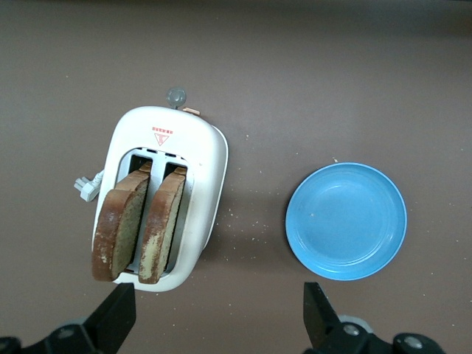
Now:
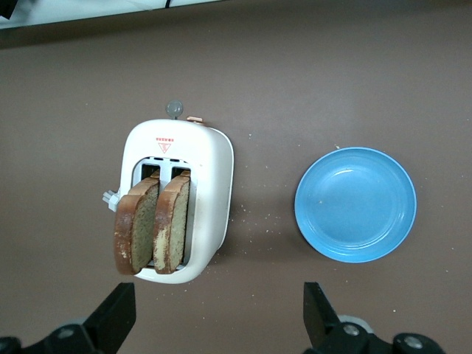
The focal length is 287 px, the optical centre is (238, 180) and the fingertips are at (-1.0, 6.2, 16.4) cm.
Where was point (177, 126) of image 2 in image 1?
[178, 117]
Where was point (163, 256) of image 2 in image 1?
[151, 264]
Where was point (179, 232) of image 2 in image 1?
[168, 237]
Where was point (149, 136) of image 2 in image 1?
[144, 124]
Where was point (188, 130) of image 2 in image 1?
[190, 124]
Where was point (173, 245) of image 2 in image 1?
[162, 252]
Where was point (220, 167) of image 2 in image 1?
[218, 167]
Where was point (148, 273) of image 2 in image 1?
[125, 278]
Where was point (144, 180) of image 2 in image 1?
[133, 173]
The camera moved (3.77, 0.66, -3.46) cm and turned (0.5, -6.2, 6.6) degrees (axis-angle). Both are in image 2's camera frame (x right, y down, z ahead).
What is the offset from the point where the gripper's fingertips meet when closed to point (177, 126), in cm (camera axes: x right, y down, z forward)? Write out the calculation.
Match in image 1: (178, 117)
Lens distortion: small
With the camera's turn undone = (178, 117) rotated by (-0.5, 6.2, -6.6) degrees = (203, 126)
Shift in x = 203 - 177 = 26 px
Pixels from centre = 203 - 238 = -35 px
Depth = (focal length * move right - pixels from centre * move ahead) / shift = (287 * 3.77 - (-35) * (-3.46)) / 26 = (1081.99 - 121.1) / 26 = 960.89 / 26 = 37.0 cm
Right of the camera = (x - centre x) * depth / focal length = (177 - 238) * 37.0 / 287 = -7.9 cm
Down from the camera = (y - centre y) * depth / focal length = (126 - 180) * 37.0 / 287 = -7.0 cm
Offset = (right, down, depth) - fingertips = (-7.9, -7.0, 37.0) - (-1.0, 6.2, 16.4) = (-6.9, -13.2, 20.6) cm
Between the fingers? no
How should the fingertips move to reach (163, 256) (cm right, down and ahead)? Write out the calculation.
Match in image 1: (151, 264)
Lens distortion: small
With the camera's turn undone = (151, 264) rotated by (-0.5, 6.2, -6.6) degrees = (194, 272)
Shift in x = 194 - 163 = 31 px
Pixels from centre = 194 - 238 = -44 px
Depth = (focal length * move right - pixels from centre * move ahead) / shift = (287 * 3.77 - (-44) * (-3.46)) / 31 = (1081.99 - 152.24) / 31 = 929.75 / 31 = 30.0 cm
Right of the camera = (x - centre x) * depth / focal length = (163 - 238) * 30.0 / 287 = -7.8 cm
Down from the camera = (y - centre y) * depth / focal length = (256 - 180) * 30.0 / 287 = 7.9 cm
Offset = (right, down, depth) - fingertips = (-7.8, 7.9, 30.0) - (-1.0, 6.2, 16.4) = (-6.8, 1.7, 13.6) cm
Between the fingers? no
